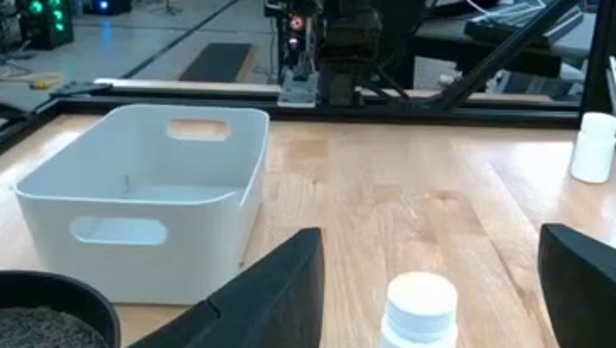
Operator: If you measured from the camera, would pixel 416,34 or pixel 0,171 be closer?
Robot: pixel 0,171
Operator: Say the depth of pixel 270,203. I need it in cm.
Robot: 53.5cm
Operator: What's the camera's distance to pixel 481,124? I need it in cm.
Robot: 73.9cm
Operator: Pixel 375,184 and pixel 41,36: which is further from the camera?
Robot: pixel 41,36
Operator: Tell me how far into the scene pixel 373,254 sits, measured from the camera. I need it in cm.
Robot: 45.3cm
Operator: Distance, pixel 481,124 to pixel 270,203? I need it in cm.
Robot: 35.7cm
